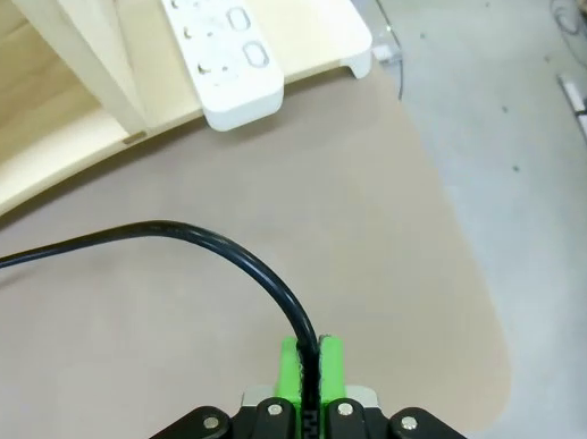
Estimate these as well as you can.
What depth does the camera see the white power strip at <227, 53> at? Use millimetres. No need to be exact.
About 325 millimetres

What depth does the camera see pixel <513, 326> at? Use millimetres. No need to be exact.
About 1297 millimetres

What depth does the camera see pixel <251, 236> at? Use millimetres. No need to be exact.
About 392 millimetres

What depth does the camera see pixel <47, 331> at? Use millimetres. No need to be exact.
About 365 millimetres

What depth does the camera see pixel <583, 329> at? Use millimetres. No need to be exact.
About 1305 millimetres

